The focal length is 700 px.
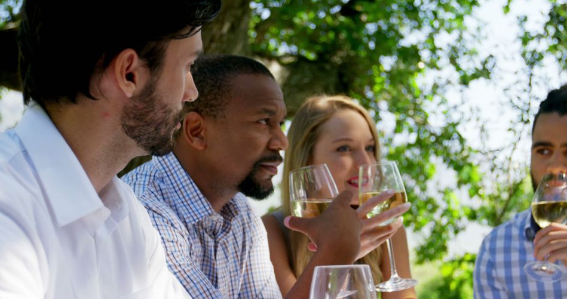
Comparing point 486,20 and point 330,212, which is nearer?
point 330,212

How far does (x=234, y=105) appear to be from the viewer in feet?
9.95

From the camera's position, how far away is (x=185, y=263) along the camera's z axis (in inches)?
98.9

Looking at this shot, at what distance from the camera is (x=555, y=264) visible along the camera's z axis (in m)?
3.06

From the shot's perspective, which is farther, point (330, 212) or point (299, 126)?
point (299, 126)

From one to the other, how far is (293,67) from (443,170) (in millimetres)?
1963

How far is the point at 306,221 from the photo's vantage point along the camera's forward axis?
7.43 ft

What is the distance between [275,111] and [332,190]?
2.01 feet

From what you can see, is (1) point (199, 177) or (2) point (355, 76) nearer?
(1) point (199, 177)

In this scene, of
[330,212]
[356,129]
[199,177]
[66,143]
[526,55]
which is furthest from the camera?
[526,55]

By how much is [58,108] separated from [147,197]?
865 millimetres

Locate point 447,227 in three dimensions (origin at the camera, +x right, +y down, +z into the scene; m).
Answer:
(1.76, 0.83, 7.41)

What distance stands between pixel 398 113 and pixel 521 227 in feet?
11.6

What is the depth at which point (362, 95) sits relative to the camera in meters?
7.27

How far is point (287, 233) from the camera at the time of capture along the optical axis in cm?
369

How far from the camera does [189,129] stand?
306cm

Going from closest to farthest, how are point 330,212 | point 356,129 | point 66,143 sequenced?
1. point 66,143
2. point 330,212
3. point 356,129

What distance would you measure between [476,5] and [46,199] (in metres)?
6.05

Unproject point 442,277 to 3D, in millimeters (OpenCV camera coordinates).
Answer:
(1712, 1384, 7469)

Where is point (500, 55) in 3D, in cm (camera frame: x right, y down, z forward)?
(215, -94, 685)

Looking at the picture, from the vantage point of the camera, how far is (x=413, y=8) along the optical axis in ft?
22.7

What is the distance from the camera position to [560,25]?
6.60 metres

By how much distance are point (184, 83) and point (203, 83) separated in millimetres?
1058
